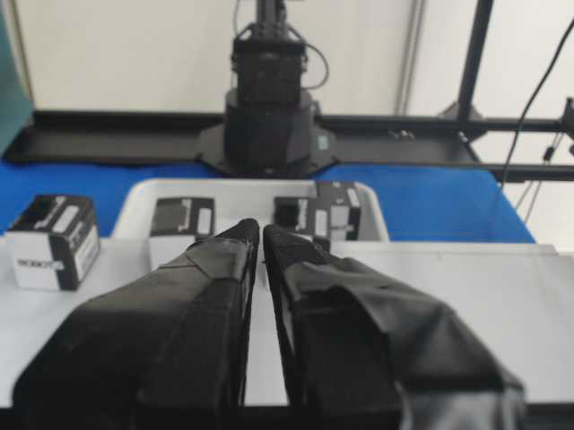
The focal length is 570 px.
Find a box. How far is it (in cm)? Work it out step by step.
Pixel: (52, 241)
Edges: (52, 195), (52, 289)
Span in pixels = 289 − 195 = 94 px
True span ≈ 7.6 cm
Distance = focal length × true span ÷ span in pixels = 570 × 7.6 ÷ 94 = 46.1 cm
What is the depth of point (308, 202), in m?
0.465
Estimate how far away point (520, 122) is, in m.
0.733
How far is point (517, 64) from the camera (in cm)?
160.8
